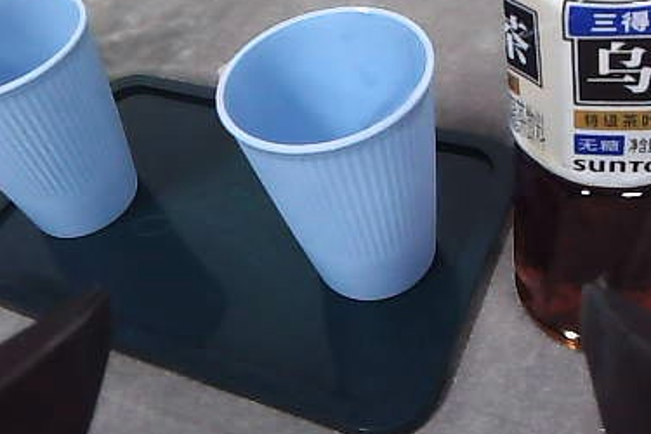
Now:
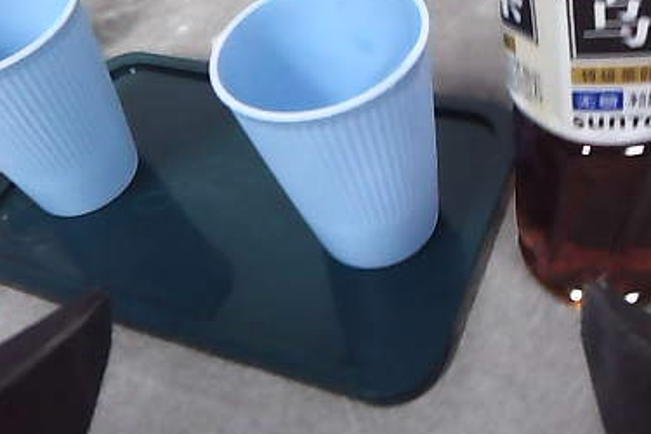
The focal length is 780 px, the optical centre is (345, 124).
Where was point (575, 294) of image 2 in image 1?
[570, 333]
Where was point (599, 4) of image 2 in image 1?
[604, 51]
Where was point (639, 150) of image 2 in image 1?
[639, 193]
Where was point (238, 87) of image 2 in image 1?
[243, 117]
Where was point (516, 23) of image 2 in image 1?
[521, 65]
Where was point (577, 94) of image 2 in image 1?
[579, 137]
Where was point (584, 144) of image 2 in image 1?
[584, 186]
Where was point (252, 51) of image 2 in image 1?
[258, 82]
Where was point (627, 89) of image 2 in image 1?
[628, 134]
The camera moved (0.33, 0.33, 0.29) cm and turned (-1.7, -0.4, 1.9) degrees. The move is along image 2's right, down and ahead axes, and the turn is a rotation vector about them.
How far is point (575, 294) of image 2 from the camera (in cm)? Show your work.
Match in image 1: (570, 333)
Lens distortion: small
Corrected for the turn = (570, 333) rotated by (1.7, 0.4, -1.9) degrees = (581, 301)
Disparity in y = 301 − 294 = 7 px, too small to triangulate
Estimated depth ≈ 30.5 cm
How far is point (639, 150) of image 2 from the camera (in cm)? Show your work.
Match in image 1: (639, 193)
Lens distortion: small
Corrected for the turn = (639, 193) rotated by (1.7, 0.4, -1.9) degrees = (646, 160)
Disparity in y = 160 − 150 = 10 px
Pixels from centre = 160 − 124 = 36 px
Depth = (focal length × move down − pixels from centre × move ahead) / disparity = (780 × 0.33 − 36 × 0.29) / 10 = (257.4 − 10.44) / 10 = 246.96 / 10 = 24.7 cm
